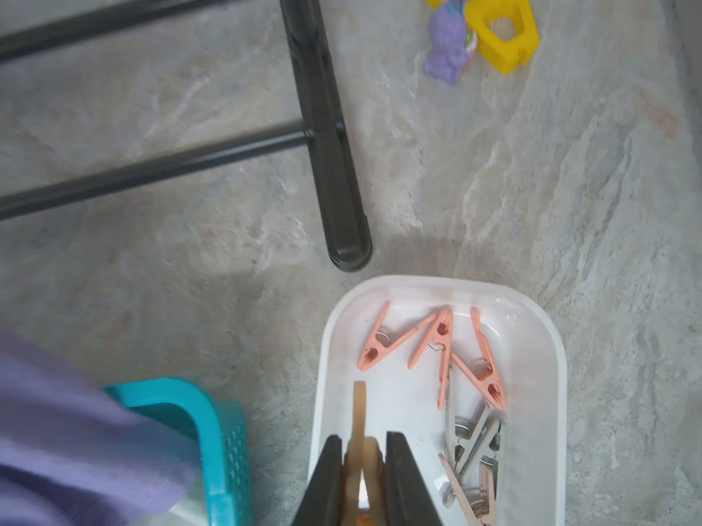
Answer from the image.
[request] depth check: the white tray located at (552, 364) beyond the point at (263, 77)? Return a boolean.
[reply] false
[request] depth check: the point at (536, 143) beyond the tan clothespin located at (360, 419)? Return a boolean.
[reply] true
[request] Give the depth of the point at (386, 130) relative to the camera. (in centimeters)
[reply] Roughly 29 centimeters from the viewpoint.
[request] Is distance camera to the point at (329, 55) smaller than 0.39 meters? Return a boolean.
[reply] true
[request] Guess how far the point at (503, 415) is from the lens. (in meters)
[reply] Roughly 0.23 meters from the viewpoint.
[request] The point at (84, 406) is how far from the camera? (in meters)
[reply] 0.17 meters, roughly.
